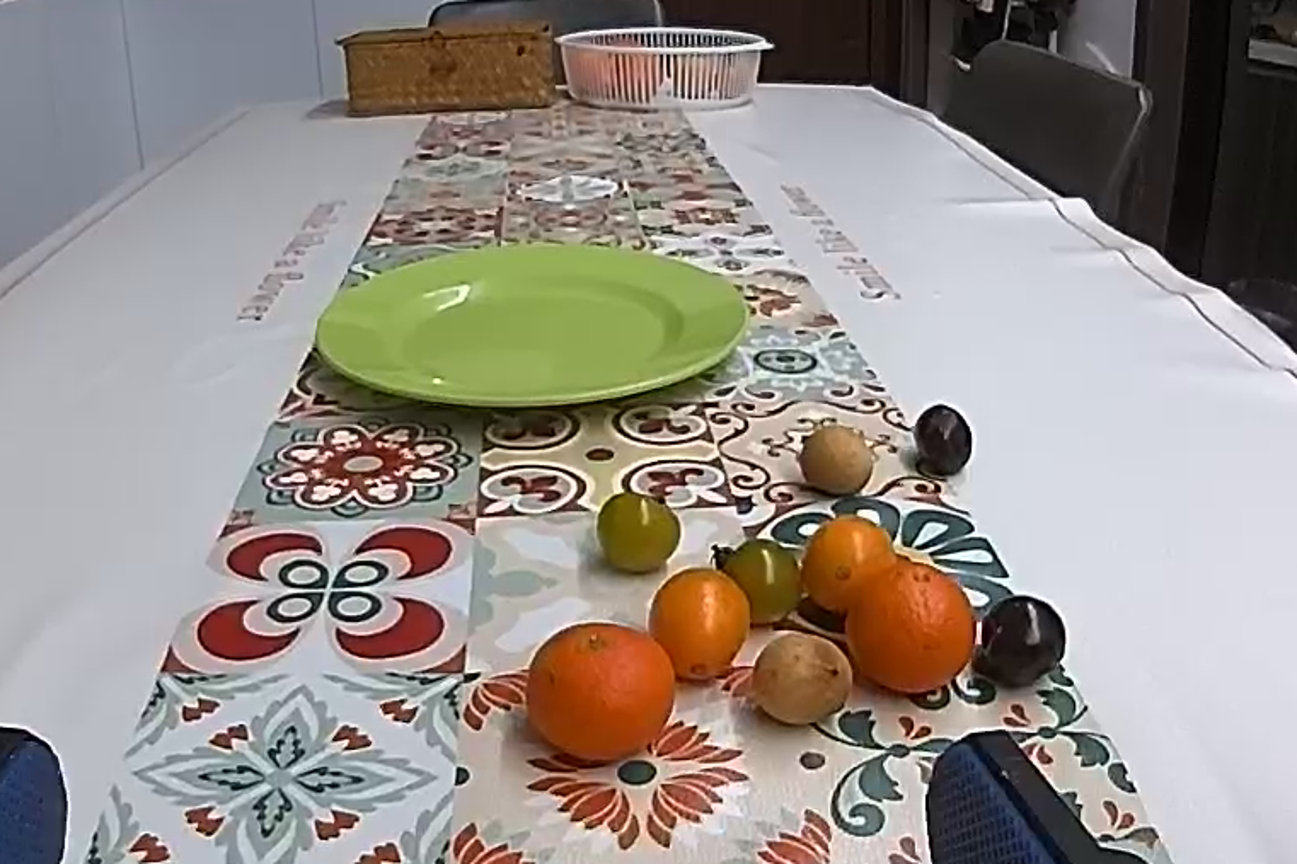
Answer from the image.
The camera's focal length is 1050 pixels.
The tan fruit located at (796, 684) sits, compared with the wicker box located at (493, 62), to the right in the photo.
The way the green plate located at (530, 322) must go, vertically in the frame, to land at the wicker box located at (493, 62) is up.
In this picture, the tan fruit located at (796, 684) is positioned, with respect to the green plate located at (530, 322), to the right.
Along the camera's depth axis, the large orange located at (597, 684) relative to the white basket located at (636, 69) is closer.
